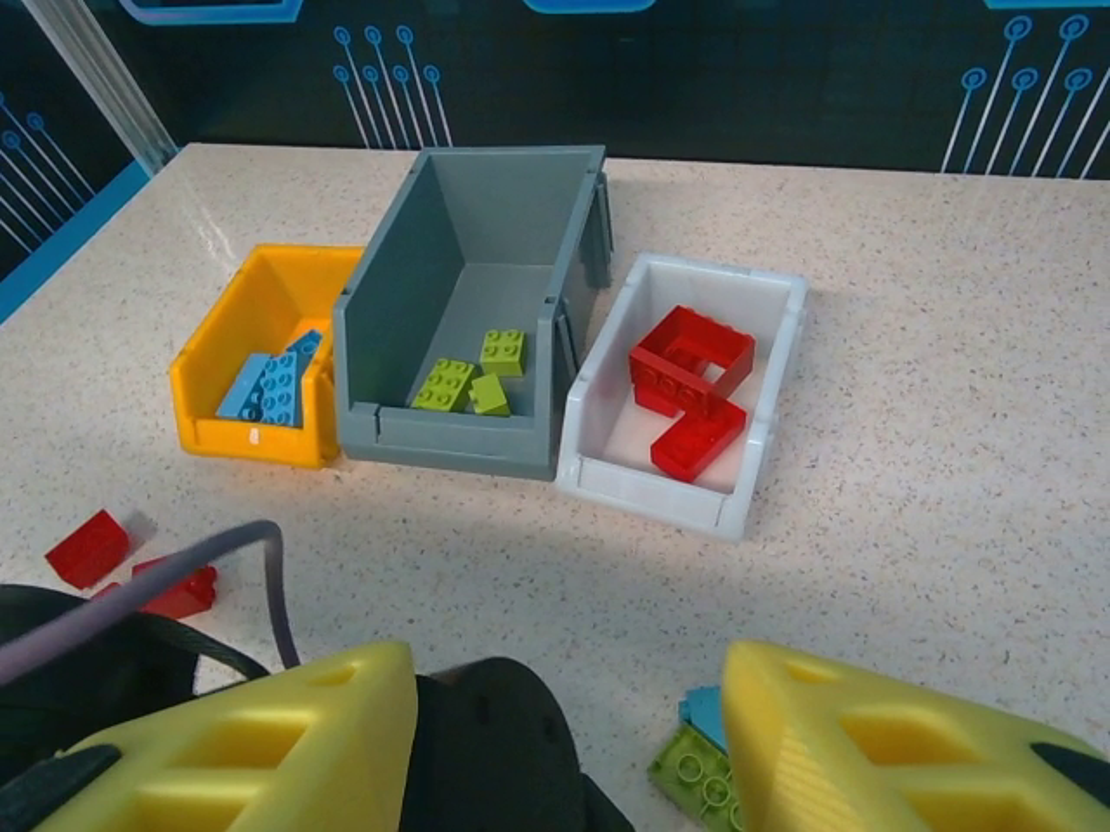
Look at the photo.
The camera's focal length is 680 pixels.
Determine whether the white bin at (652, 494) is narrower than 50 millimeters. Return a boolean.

False

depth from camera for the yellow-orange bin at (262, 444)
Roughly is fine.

Relative to the camera, the yellow-orange bin at (262, 444) sits at a depth of 490 millimeters.

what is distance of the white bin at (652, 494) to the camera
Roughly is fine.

The depth of the white bin at (652, 494) is 416 millimeters.

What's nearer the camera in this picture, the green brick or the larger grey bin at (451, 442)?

Of the green brick and the larger grey bin at (451, 442), nearest the camera position is the green brick.

